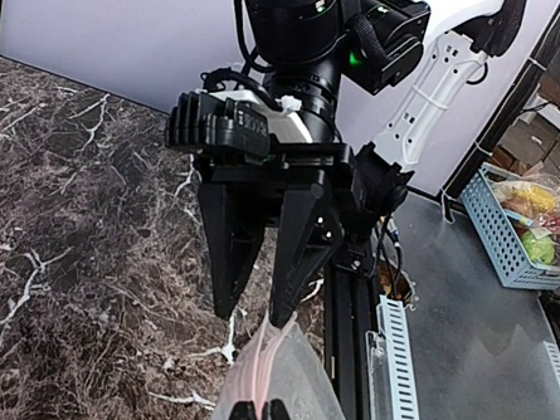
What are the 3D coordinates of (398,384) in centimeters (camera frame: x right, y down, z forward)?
(14.5, 21.1, 48.4)

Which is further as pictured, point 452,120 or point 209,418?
point 452,120

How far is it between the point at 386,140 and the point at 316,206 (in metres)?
0.359

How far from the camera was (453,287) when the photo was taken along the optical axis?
2.223ft

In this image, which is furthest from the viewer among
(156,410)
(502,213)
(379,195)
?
(502,213)

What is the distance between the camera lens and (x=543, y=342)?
0.661 meters

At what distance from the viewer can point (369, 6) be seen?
30.4 cm

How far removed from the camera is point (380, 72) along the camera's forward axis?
28.6 centimetres

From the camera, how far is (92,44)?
720 mm

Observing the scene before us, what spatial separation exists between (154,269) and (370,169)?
0.310 meters

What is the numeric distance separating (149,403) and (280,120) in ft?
0.921

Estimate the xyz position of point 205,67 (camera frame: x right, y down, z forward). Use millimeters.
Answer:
(-132, -256, 739)

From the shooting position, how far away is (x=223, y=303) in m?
0.247

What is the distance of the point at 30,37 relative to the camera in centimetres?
71.2

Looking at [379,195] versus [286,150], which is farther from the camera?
[379,195]

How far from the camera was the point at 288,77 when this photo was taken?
27.3 centimetres

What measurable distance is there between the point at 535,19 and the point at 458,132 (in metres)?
0.270

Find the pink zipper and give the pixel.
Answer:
(267,369)
